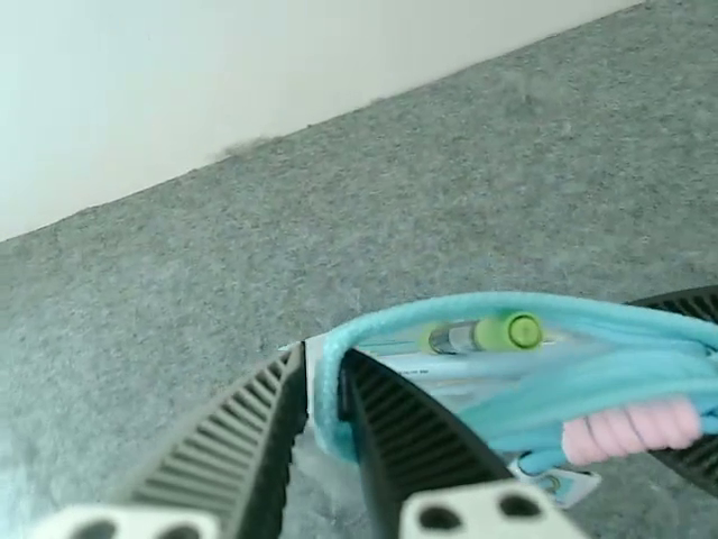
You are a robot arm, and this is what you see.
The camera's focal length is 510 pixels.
In this picture, how far from the camera is the spot at (230, 263)? Give it in inches. Format: JSON
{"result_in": 16.5}
Given the spot at (54, 305) and the spot at (473, 36), return the one closer to the camera. Format: JSON
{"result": "spot at (54, 305)"}
The spot at (314, 455) is how far from the camera? Give it in inches. Format: JSON
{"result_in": 12.2}
